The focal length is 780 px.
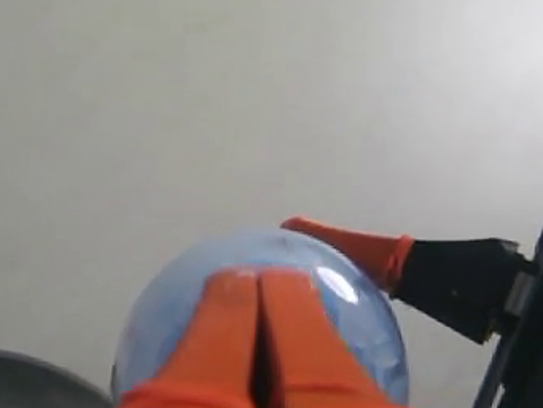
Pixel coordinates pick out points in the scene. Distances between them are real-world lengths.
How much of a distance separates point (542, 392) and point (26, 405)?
0.746ft

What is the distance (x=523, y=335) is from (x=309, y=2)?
328 millimetres

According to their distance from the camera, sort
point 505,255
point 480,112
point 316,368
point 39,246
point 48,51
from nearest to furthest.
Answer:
point 316,368, point 505,255, point 39,246, point 48,51, point 480,112

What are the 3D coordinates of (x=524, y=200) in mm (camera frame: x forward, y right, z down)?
(495, 158, -3)

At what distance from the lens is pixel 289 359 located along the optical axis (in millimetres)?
92

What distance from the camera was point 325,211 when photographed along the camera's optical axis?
0.453 m

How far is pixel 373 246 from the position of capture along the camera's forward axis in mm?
277

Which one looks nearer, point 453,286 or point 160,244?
point 453,286

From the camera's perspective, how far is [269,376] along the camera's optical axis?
0.099m

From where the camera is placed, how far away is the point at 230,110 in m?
0.468

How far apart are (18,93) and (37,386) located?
0.542ft

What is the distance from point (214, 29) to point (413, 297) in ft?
0.924

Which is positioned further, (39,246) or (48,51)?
(48,51)

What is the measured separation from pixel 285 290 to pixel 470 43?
474mm

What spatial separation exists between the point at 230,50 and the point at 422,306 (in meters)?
0.270

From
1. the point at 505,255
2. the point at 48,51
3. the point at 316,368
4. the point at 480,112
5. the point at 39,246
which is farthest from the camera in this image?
the point at 480,112

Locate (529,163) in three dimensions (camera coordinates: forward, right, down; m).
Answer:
(0.510, 0.166, -0.027)

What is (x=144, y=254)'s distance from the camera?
414 mm

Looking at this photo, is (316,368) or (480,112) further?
(480,112)

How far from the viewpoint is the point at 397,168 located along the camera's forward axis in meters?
0.481

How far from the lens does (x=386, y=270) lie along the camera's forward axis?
0.268 m

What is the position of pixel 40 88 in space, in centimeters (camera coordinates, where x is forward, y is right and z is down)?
(44.3, -13.2, -6.6)

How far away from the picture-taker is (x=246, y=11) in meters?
0.507
